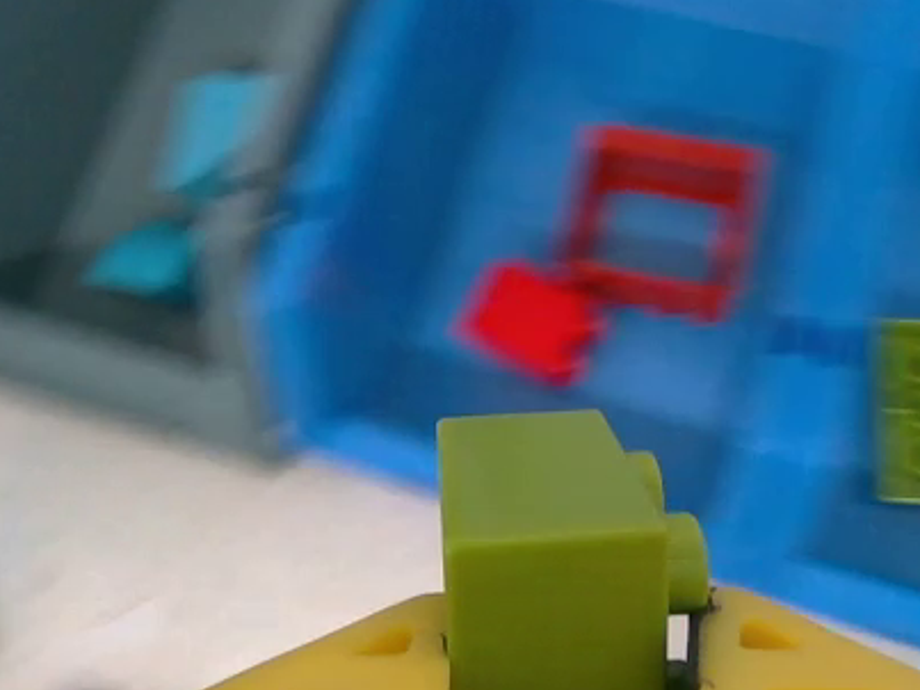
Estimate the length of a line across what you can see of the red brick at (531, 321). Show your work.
Actual size ≈ 3.7 cm
Endpoints: (510, 366), (554, 273)
Apparent size = √((554 - 510)² + (366 - 273)²) = 103 px
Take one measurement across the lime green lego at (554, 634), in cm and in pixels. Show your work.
Actual size ≈ 1.8 cm
Endpoints: (448, 639), (664, 629)
Apparent size = √((664 - 448)² + (639 - 629)²) = 216 px
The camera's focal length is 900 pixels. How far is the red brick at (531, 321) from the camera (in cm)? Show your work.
Distance = focal length · actual size / apparent size = 900 · 3.7 / 103 = 32.3 cm
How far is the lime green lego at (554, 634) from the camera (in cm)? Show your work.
Distance = focal length · actual size / apparent size = 900 · 1.8 / 216 = 7.5 cm
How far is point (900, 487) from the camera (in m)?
0.306
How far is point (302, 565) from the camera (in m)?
0.340
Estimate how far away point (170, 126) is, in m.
0.394
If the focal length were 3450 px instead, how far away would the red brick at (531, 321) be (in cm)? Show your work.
Distance = focal length · actual size / apparent size = 3450 · 3.7 / 103 = 123.9 cm
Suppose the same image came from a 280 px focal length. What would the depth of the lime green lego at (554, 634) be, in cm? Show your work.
Distance = focal length · actual size / apparent size = 280 · 1.8 / 216 = 2.3 cm
